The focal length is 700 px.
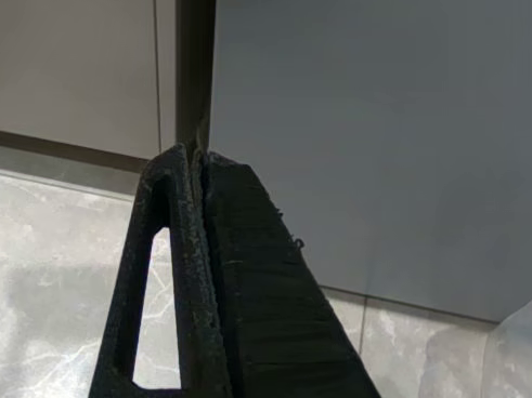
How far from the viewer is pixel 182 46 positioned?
0.64 metres

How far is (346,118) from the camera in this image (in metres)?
0.56

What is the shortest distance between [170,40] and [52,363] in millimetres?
392

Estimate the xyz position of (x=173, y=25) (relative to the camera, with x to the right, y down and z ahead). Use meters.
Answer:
(-0.083, -0.154, 0.614)

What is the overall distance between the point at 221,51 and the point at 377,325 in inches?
17.75

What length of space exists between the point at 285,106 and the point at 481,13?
0.530 ft

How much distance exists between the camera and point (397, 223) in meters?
0.67

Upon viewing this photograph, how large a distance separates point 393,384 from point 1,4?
23.01 inches

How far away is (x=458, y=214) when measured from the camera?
64.0 cm

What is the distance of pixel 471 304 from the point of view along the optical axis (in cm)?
77.5

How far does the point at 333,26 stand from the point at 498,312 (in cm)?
42.1

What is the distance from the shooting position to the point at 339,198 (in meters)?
0.66

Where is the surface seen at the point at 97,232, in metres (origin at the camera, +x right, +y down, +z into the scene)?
(-0.210, 0.041, 0.849)

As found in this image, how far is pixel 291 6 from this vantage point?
18.63 inches

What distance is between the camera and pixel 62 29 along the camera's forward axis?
0.63m

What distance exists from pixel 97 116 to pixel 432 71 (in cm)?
37.3

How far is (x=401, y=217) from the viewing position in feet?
2.17

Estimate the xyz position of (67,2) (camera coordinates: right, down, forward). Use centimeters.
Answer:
(-17.7, -17.6, 60.0)
